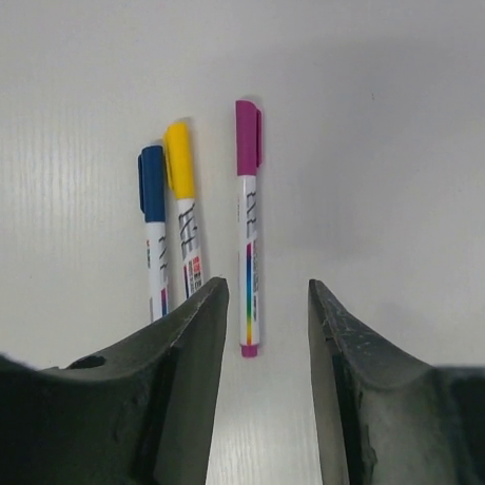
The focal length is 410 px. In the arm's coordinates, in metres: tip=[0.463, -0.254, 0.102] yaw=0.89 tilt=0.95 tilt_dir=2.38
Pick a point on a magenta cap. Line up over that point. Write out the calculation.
Magenta cap: at (249, 117)
Spot straight below the gripper: (272, 284)
Gap right in the picture ≈ -0.014 m
Gap up in the picture ≈ 0.092 m
Picture right, in the arm's axes = (cos(yaw), sin(yaw)) = (cos(0.89), sin(0.89)) = (0.629, 0.777)
Picture up, in the arm's axes = (-sin(yaw), cos(yaw)) = (-0.777, 0.629)
Move = gap right · picture right + gap up · picture up = -0.014 · (0.629, 0.777) + 0.092 · (-0.777, 0.629) = (-0.080, 0.047) m
New position = tip + move = (0.463, -0.254) + (-0.080, 0.047) = (0.383, -0.207) m
Length of the move = √((-0.080)² + 0.047²) = 0.093 m
Lined up before moving (within 0.02 m)? 0.093 ≥ 0.02, so no
